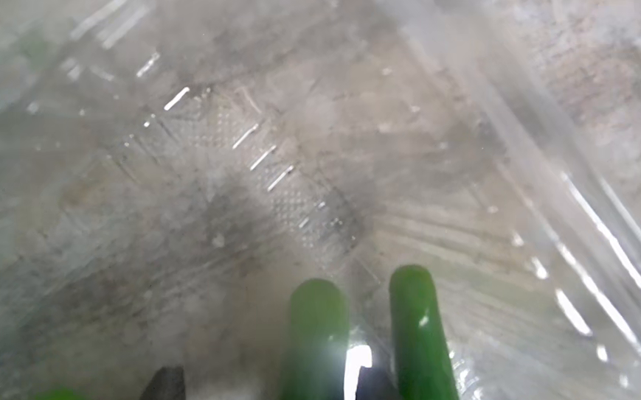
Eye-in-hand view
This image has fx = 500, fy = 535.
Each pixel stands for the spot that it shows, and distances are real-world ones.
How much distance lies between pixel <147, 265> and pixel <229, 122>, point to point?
1.3 in
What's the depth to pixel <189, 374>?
4.5 in
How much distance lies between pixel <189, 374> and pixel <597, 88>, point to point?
4.8 in
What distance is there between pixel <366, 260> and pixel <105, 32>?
3.0 in
